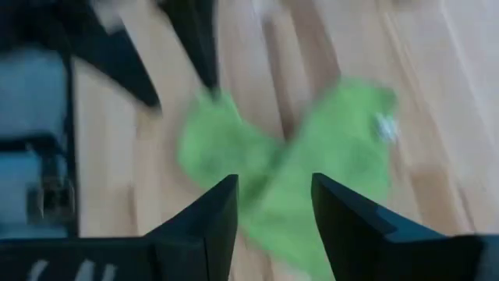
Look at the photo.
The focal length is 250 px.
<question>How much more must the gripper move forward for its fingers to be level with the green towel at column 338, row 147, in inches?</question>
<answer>Measured along the approach axis, the fingertips are short of the green towel at column 338, row 147 by 7.2 in.</answer>
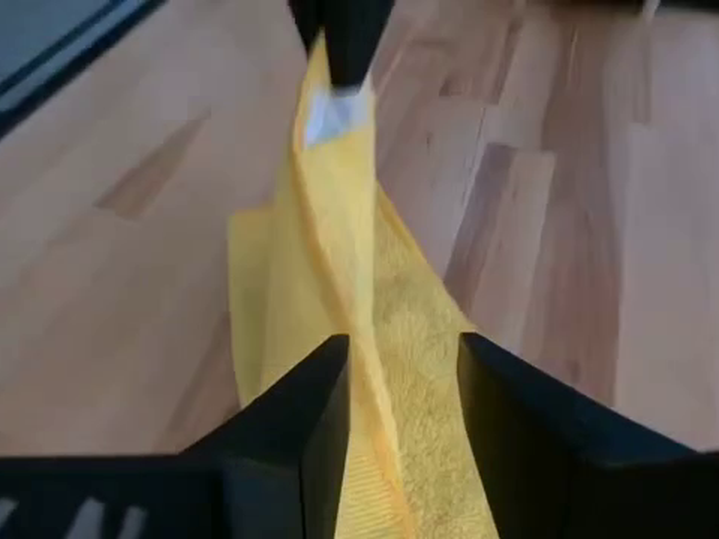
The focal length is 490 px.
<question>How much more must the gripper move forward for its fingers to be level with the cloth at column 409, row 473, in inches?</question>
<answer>Measured along the approach axis, the fingertips are short of the cloth at column 409, row 473 by 2.3 in.</answer>
